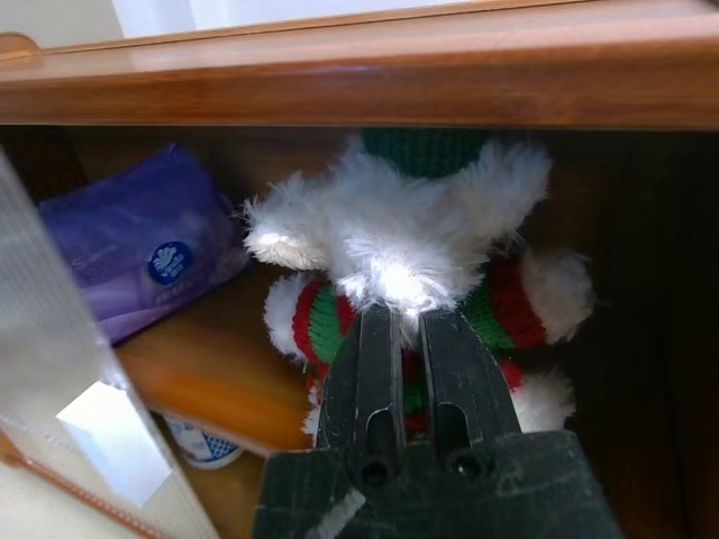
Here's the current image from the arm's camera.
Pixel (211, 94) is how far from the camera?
Roughly 11.0 cm
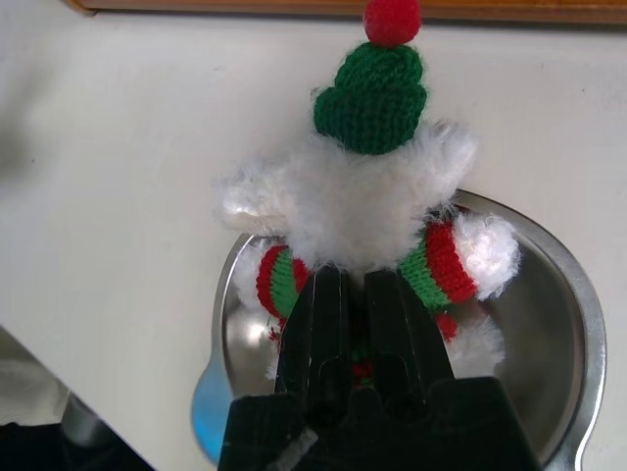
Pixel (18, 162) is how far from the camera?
Roughly 30.8 cm
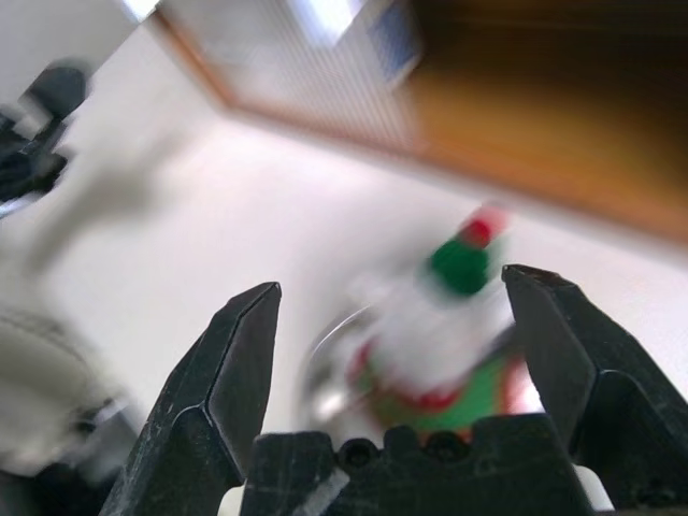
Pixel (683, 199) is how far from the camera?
Roughly 22.1 cm
